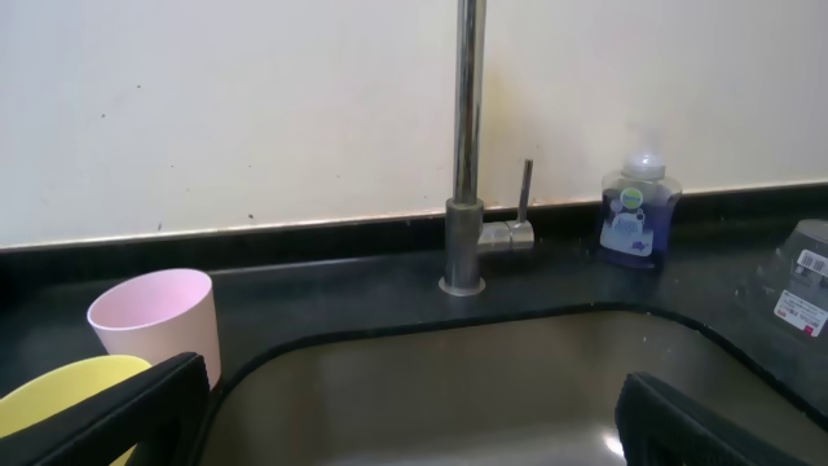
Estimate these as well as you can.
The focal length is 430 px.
> Camera's view: is leftward or rightward the way to push the soap bottle seen at (642, 194) so it ends up touching the yellow cup?
Leftward.
> If this picture were rotated 90 degrees clockwise, which of the yellow cup or the tap would be further left?
The yellow cup.
> A box must be placed so both the tap and the yellow cup are to its left in the image. Which one should it sit just beside, the tap or the yellow cup?
The tap.
> Suppose the picture were reflected as in a mirror. Where would the tap sit relative to the gripper, left or right?
Left.
> If the gripper ignored the item closer to the image's top edge, which of the yellow cup or the tap would it pick?
The yellow cup.
